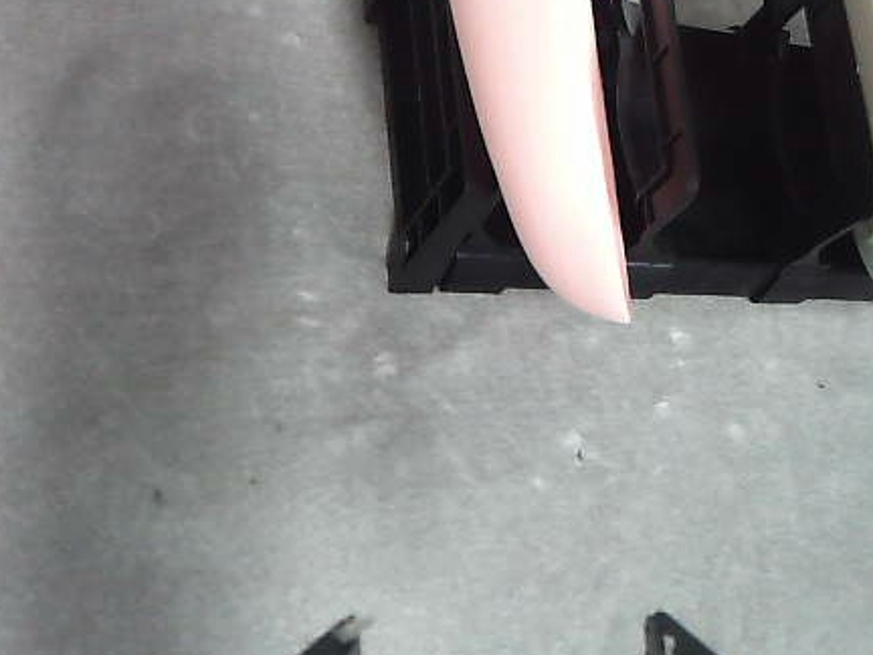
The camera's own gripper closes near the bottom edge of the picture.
Operator: How long is a straight line from the fingertips to the black rack seen at [744, 162]?
Robot: From the fingertips, the distance to the black rack seen at [744, 162] comes to 0.309 m.
